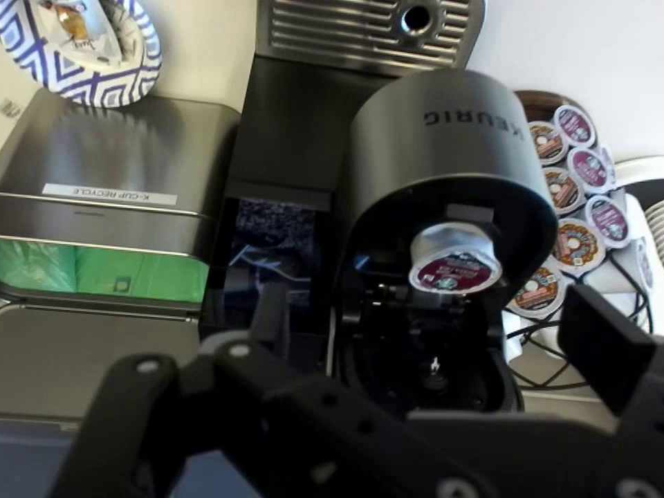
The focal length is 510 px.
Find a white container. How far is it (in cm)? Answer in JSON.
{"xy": [453, 258], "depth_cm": 27.4}
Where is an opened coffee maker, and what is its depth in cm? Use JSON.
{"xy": [428, 141], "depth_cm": 26.7}
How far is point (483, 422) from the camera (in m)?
0.095
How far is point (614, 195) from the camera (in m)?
0.499
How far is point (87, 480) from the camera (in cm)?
7.9
